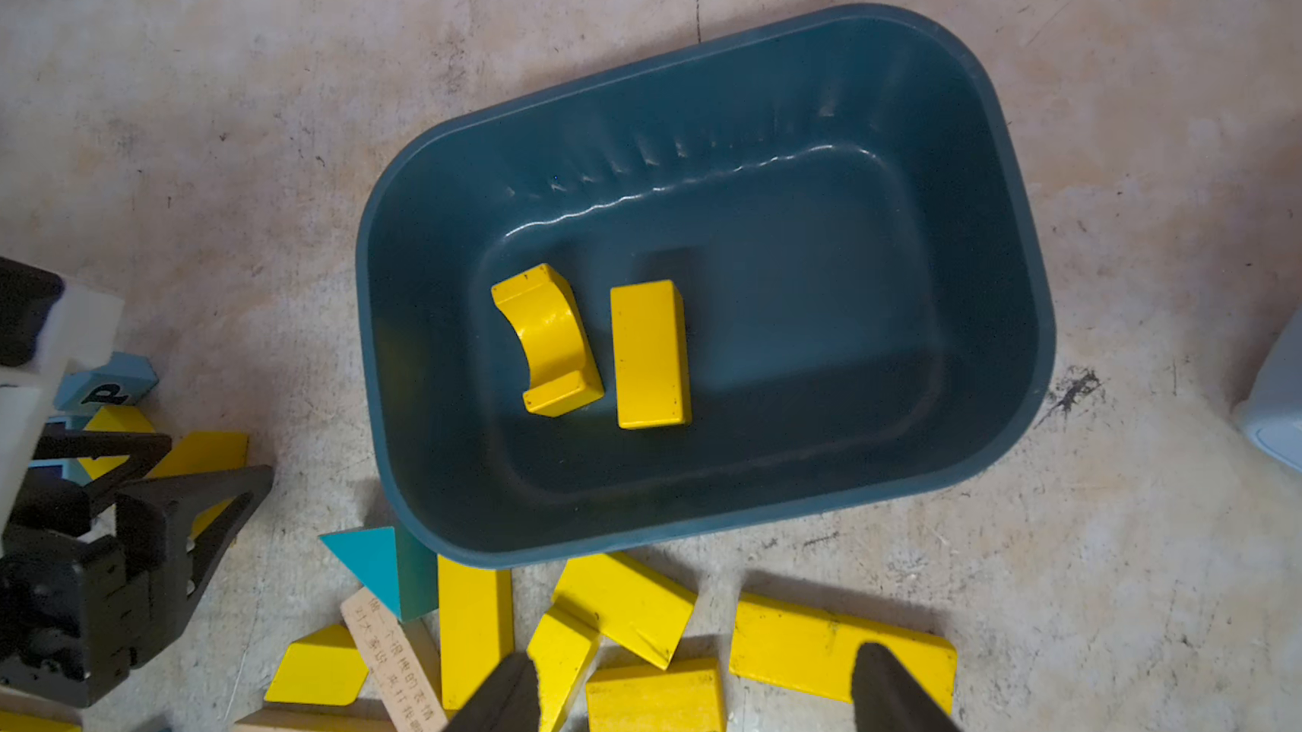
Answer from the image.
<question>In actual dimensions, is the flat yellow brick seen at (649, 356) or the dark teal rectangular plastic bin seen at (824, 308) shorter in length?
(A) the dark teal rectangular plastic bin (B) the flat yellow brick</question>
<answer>B</answer>
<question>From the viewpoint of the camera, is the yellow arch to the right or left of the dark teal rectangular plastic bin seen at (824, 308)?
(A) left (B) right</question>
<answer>A</answer>
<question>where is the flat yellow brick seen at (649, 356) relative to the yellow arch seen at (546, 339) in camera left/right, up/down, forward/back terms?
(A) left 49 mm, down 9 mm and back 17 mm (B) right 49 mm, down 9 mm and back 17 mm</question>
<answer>B</answer>
